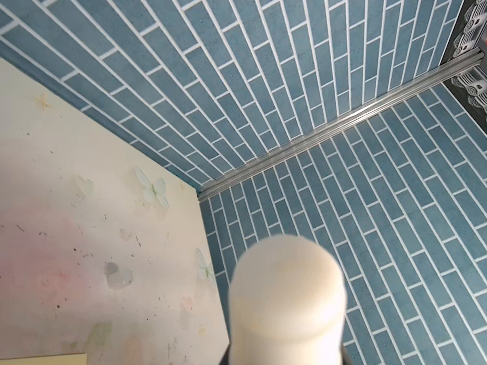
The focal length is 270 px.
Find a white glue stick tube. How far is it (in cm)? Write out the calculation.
Position in the image: (286, 289)
Endpoints: (230, 320), (343, 320)
Span in pixels = 343 - 230 = 113 px
Actual span ≈ 2.2 cm
Depth = focal length · actual span / span in pixels = 270 · 2.2 / 113 = 5.3 cm
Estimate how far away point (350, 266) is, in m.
0.708
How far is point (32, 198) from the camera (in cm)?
35.0
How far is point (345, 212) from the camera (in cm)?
75.5
